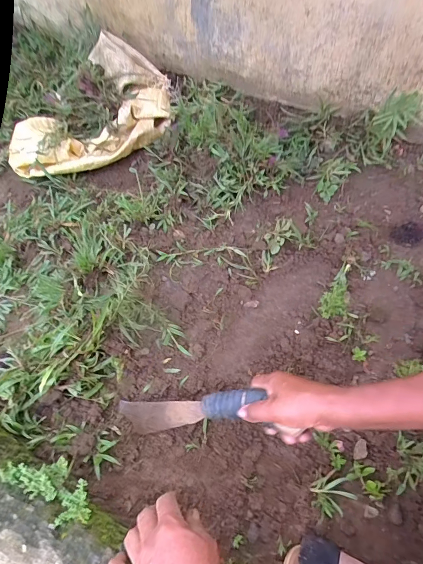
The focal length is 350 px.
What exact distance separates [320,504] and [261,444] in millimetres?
106

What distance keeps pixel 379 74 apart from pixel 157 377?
2.245 feet

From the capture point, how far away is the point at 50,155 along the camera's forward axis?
728mm

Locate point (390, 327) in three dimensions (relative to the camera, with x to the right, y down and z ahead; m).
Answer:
(0.304, 0.079, 0.585)

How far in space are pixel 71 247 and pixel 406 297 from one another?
24.96 inches

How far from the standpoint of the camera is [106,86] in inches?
31.22

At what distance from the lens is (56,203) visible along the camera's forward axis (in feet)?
2.285

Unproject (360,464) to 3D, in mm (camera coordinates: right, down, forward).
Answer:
(209, 258, 473)

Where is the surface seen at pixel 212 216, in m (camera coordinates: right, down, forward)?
(0.002, -0.126, 0.688)

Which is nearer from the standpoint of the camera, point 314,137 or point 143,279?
point 143,279

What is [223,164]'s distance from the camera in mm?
677

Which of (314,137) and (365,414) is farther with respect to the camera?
(314,137)

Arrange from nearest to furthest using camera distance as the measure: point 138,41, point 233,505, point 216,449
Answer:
point 233,505 < point 216,449 < point 138,41

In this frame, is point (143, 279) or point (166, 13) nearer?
point (143, 279)

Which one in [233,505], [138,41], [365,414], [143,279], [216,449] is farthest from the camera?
[138,41]

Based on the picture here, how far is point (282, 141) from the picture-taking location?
74.2 centimetres

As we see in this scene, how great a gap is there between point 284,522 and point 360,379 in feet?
0.779

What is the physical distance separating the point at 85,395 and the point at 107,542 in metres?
0.213

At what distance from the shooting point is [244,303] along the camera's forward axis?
1.998 ft

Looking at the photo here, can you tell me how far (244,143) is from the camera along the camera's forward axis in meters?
0.665

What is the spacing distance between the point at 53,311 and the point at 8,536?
0.337 meters

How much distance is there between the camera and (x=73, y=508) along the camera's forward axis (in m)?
0.381

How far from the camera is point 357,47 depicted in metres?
0.644
